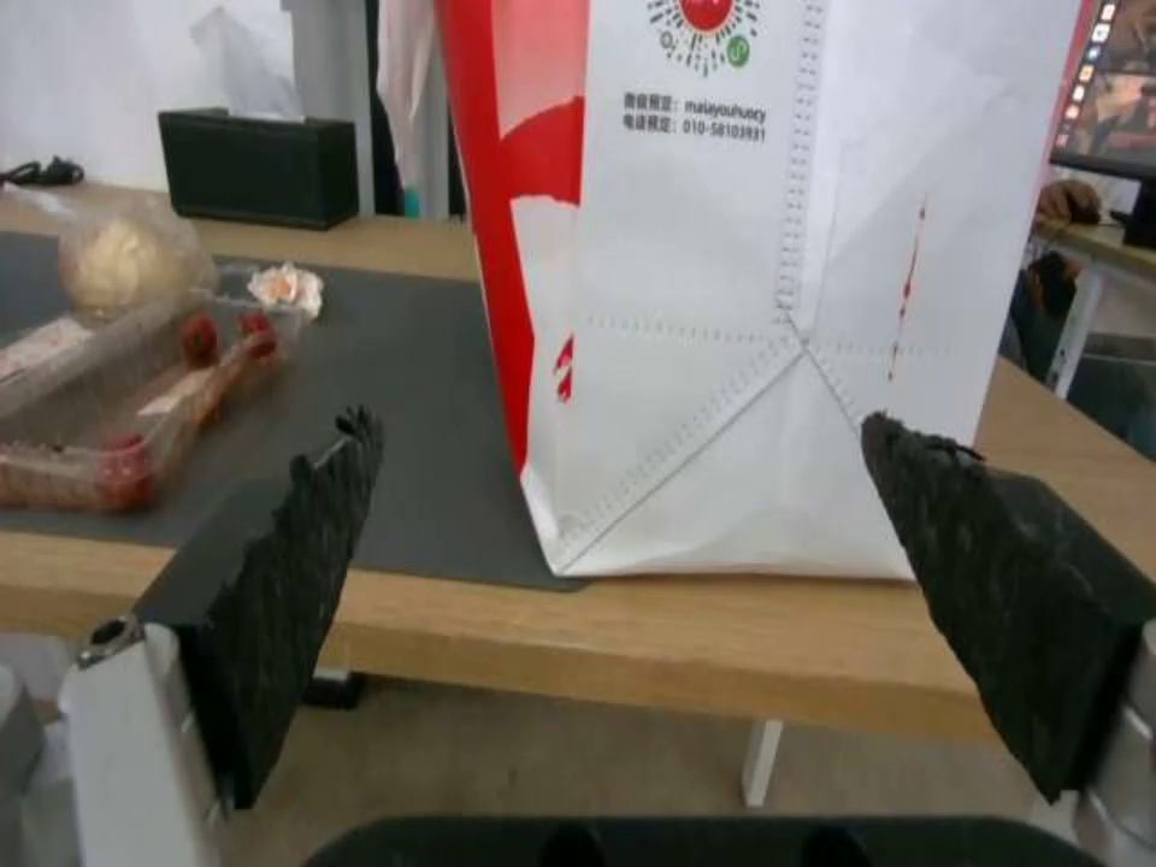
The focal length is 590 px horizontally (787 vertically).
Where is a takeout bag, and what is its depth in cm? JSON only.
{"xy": [772, 301], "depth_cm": 24.6}
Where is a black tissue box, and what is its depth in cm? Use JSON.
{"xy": [259, 166], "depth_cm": 74.9}
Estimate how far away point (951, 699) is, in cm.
26.0
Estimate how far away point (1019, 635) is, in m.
0.083
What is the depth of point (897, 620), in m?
0.286
